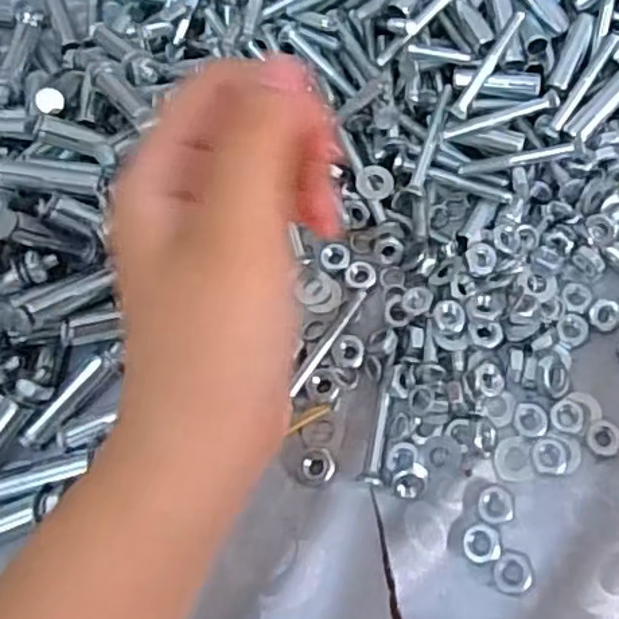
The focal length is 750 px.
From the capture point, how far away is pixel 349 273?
32.8 centimetres

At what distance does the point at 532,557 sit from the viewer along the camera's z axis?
11.00 inches

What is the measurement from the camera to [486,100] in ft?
1.05

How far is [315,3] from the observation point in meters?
0.34

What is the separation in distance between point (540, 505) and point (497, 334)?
6.4 centimetres

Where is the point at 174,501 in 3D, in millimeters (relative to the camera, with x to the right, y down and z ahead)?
(-32, 46, 210)

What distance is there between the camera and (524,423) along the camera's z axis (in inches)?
11.60

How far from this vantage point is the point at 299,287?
13.15 inches

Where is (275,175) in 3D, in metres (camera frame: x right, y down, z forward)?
(-0.008, -0.035, 0.195)

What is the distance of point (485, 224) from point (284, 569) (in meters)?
0.15

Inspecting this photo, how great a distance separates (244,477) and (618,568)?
144mm

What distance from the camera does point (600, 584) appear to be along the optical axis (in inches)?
10.67

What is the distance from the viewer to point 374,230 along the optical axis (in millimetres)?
327

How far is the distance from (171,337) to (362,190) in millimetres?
153

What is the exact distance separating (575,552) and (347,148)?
0.19 meters

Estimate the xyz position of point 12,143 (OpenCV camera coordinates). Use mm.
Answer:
(-135, -79, 364)

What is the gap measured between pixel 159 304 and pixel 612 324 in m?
0.19

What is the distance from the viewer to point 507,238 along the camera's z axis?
313 mm
